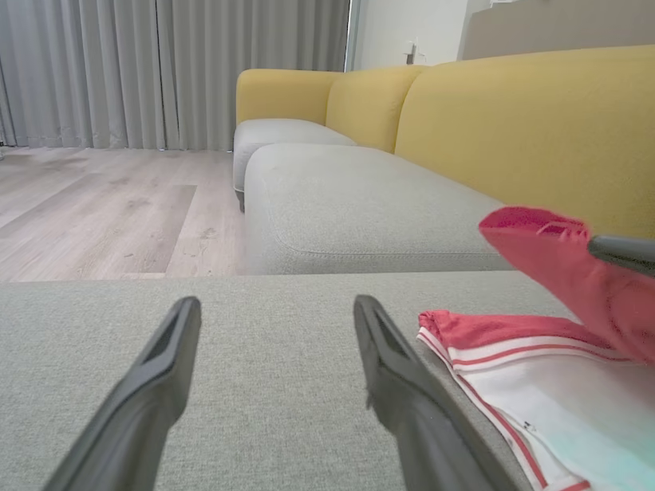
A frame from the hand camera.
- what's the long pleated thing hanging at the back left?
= a curtain
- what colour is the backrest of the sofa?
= the sofa's backrest is yellow.
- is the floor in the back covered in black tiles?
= no, it's pale wood-look planks
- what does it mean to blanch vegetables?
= boil briefly, then chill in ice water
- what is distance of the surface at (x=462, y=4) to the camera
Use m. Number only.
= 1.77
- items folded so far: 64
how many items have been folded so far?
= 64 items
